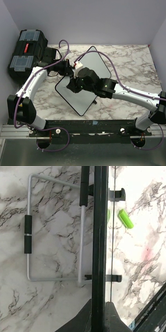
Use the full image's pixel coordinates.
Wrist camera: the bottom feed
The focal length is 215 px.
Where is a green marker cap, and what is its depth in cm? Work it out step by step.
Position in the image: (125, 218)
Edges: (119, 211), (131, 228)
Size in pixels = √((131 - 119)² + (228 - 211)²) = 21 px
Real size ≈ 4.3 cm
Depth = focal length × real size / size in pixels = 215 × 4.3 / 21 = 44.0 cm
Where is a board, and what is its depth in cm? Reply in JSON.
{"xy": [82, 244], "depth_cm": 36.4}
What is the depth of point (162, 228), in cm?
50.1
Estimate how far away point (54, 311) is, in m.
0.35
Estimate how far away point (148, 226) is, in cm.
47.1
